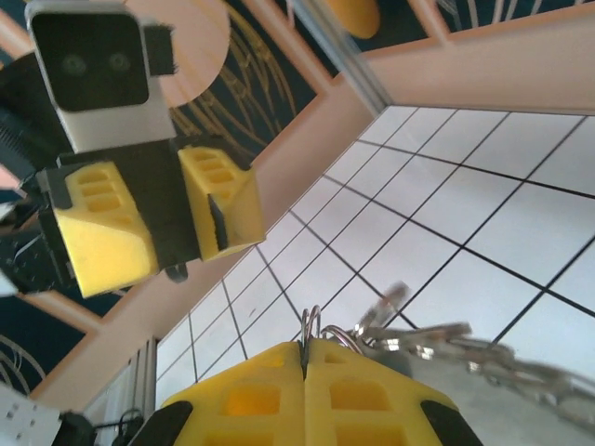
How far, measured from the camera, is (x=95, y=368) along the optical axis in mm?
796

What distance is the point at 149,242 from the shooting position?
12.2cm

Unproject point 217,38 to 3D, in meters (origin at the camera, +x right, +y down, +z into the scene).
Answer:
(-0.148, -0.348, 0.675)

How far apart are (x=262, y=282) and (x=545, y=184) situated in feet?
1.435

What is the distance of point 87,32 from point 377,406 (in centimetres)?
17.8

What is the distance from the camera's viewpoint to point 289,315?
0.532 meters

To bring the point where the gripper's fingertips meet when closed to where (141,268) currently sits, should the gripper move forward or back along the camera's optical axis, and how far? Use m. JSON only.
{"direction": "forward", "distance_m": 0.031}

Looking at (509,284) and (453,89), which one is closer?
(509,284)

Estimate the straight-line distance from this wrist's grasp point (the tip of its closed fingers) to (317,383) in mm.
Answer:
25

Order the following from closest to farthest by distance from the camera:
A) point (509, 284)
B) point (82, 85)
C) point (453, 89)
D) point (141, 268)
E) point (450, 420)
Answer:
point (450, 420) < point (141, 268) < point (82, 85) < point (509, 284) < point (453, 89)

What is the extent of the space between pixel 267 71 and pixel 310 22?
0.406ft

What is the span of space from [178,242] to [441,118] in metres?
0.528

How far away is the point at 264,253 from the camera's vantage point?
71.1 cm

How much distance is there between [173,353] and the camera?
0.698 metres

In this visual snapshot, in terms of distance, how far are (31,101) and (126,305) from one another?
0.642 m

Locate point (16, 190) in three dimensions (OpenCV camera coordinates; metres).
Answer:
(-0.498, -0.064, 0.645)

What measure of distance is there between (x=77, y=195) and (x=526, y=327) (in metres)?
0.334

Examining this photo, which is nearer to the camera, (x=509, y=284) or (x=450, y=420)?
(x=450, y=420)

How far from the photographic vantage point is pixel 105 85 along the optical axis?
16.8cm

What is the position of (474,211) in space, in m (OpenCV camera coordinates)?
(0.204, -0.018, 0.421)

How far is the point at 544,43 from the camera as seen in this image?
402 millimetres

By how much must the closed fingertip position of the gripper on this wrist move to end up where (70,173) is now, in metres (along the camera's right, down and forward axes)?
(-0.097, -0.057, 0.059)

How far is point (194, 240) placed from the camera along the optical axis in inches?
8.01

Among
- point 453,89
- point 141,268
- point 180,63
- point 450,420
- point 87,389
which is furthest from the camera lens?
point 87,389

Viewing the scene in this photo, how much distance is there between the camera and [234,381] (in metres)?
0.070

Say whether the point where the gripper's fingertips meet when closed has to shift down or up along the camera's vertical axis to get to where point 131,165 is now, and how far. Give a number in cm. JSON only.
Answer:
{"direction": "up", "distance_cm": 6.5}
